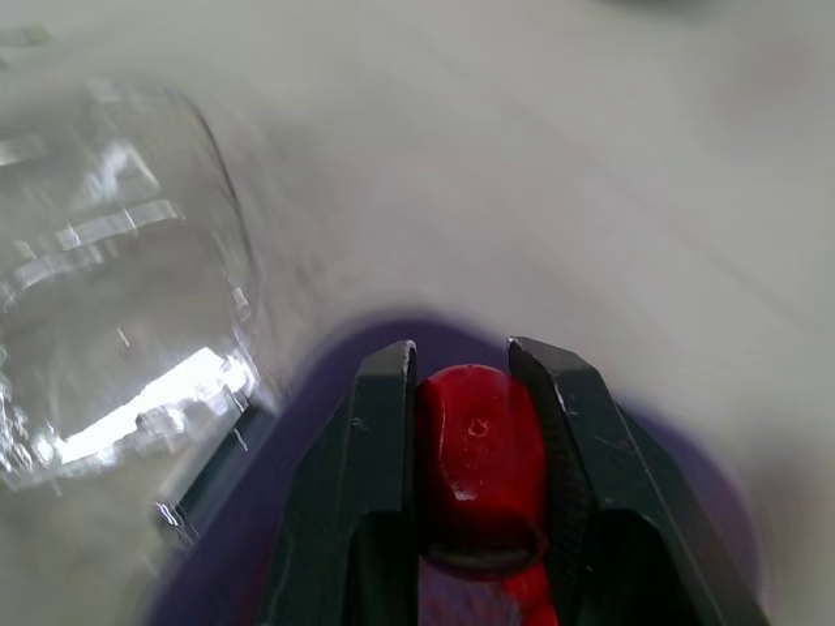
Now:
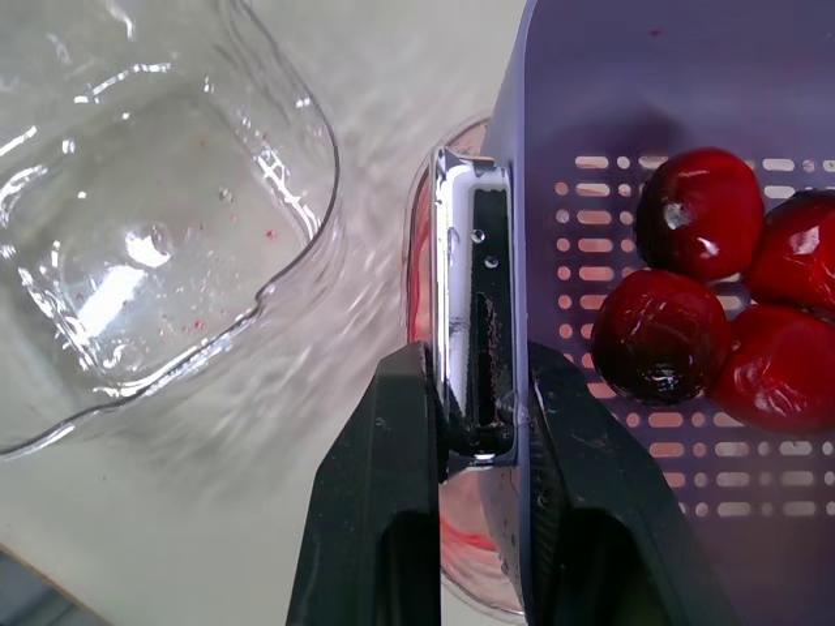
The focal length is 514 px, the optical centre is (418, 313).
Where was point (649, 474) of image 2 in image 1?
on the gripper
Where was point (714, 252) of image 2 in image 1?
hidden
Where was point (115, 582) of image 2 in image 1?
out of view
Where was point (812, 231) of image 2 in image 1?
hidden
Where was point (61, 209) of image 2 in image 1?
[58, 301]
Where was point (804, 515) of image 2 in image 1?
out of view
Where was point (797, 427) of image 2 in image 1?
out of view
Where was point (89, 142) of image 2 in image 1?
[105, 253]
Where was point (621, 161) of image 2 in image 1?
hidden
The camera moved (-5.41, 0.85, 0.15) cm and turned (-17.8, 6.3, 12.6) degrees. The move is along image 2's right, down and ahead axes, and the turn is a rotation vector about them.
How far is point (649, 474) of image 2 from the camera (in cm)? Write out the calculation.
Same point in image 1: it moves with the camera, so can't triangulate
Estimated depth ~ 6.2 cm
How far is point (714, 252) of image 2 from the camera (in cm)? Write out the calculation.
Same point in image 1: hidden, so can't triangulate
Estimated depth ~ 12.5 cm
